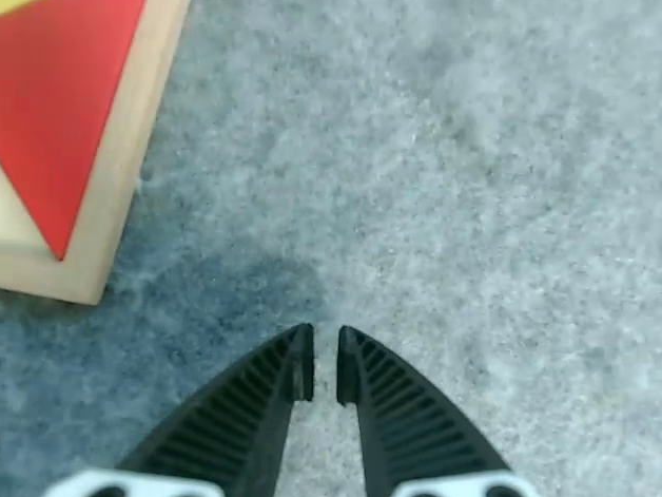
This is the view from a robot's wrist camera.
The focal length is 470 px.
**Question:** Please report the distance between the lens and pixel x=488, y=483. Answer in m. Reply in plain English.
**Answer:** The camera sees pixel x=488, y=483 at a depth of 0.073 meters.

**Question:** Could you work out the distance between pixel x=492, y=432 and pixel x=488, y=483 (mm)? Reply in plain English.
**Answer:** The actual distance between pixel x=492, y=432 and pixel x=488, y=483 is close to 72 millimeters.

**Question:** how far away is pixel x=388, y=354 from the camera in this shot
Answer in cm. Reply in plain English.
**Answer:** The z-distance from the camera to pixel x=388, y=354 is 11.1 centimeters.

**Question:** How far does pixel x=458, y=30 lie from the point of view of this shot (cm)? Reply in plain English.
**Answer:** The depth of pixel x=458, y=30 is 16.1 centimeters.

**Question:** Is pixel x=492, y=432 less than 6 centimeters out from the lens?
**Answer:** no

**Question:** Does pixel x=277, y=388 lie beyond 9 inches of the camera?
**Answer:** no

